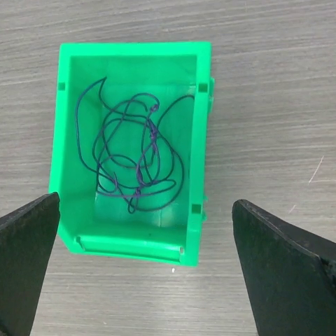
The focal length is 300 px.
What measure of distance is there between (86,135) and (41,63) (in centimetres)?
11.6

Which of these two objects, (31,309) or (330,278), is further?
(31,309)

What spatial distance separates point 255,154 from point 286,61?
95mm

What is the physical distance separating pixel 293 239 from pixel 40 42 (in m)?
0.333

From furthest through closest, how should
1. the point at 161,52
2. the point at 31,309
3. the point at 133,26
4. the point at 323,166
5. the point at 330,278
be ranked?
the point at 133,26, the point at 323,166, the point at 161,52, the point at 31,309, the point at 330,278

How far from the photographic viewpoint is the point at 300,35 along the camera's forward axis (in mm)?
296

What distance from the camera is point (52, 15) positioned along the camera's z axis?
1.062 feet

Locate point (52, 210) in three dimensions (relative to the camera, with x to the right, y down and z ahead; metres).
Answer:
(-0.054, 0.020, 0.138)

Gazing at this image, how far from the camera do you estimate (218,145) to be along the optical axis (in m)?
0.301

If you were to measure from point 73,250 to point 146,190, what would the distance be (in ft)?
0.296

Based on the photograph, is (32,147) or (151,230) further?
(32,147)

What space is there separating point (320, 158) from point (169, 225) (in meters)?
0.156

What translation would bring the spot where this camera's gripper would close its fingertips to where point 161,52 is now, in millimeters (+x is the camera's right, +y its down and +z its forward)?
(7, -105, 80)

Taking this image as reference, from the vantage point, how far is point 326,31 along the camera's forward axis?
293mm

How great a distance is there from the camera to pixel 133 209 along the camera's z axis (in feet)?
1.007

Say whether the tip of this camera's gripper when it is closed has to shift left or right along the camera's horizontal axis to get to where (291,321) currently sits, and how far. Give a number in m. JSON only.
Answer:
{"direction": "right", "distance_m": 0.048}

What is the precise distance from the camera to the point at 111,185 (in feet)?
1.014

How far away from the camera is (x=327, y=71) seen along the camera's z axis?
0.292 meters

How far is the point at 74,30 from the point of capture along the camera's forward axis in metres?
0.320

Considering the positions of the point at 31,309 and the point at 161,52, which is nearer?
the point at 31,309

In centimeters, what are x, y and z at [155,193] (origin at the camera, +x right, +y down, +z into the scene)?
(-1.3, 2.5, 30.0)

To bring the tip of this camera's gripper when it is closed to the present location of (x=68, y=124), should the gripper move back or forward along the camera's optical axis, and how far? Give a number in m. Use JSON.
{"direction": "forward", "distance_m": 0.090}

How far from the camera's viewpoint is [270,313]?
0.105 meters

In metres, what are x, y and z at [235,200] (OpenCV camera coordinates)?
(0.064, 0.031, 0.298)

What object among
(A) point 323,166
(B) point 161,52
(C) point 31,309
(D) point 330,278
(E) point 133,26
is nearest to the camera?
(D) point 330,278

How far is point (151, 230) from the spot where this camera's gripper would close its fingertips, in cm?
14.9

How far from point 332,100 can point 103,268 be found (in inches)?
10.94
